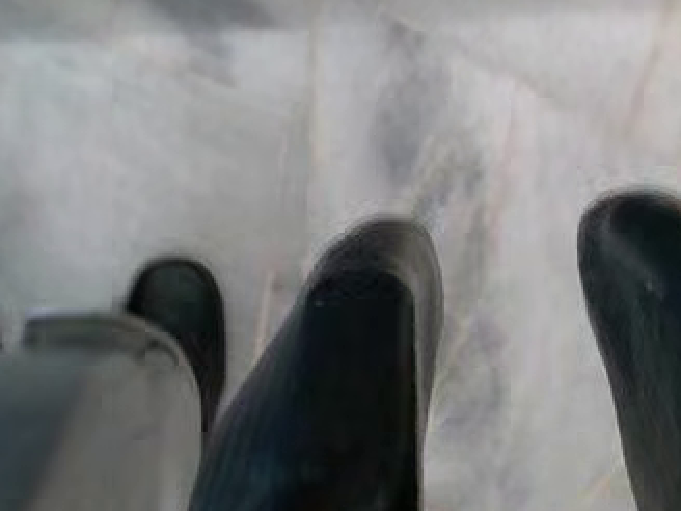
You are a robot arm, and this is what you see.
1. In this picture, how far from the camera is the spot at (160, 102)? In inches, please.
24.5in or so.
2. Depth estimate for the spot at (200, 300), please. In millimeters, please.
615mm from the camera.
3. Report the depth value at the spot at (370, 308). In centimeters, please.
I'd say 6.9cm.
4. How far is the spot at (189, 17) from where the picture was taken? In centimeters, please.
It's roughly 62.2cm from the lens.
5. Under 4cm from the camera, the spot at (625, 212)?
no
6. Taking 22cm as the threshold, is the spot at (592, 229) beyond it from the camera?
no
